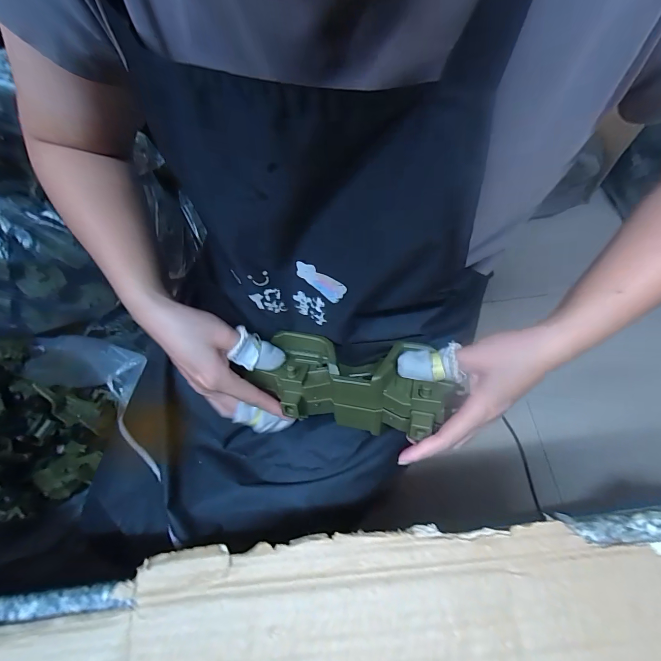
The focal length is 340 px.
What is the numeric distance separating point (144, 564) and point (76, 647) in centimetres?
5.2

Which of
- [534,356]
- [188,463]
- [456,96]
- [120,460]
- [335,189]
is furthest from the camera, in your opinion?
[120,460]

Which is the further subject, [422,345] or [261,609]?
[422,345]

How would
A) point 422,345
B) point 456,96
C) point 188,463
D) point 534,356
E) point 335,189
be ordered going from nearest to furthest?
point 456,96
point 335,189
point 534,356
point 422,345
point 188,463

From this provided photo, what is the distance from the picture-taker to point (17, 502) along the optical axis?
66.5 centimetres

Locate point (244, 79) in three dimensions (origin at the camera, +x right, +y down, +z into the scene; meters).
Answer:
(-0.039, -0.113, 0.154)

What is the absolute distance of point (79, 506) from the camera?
2.409 ft

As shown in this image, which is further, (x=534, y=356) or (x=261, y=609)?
(x=534, y=356)

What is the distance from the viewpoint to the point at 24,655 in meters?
0.195

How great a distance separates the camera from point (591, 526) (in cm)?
22.3

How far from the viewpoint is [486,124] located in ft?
0.527

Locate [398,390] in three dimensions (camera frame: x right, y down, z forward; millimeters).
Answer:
(56, 50, 283)

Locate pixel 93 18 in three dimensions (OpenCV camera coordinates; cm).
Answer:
(-13.4, -17.6, 19.3)

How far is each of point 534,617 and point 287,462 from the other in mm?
215

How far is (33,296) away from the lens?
70.5 cm

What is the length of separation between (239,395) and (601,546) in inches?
10.76

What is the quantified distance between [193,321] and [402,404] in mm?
188

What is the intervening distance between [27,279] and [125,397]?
30.4cm

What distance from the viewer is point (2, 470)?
0.758 m

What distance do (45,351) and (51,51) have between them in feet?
2.634

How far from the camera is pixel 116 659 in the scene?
0.639ft

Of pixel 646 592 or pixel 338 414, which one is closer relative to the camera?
pixel 646 592

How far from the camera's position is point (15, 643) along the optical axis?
0.198 metres
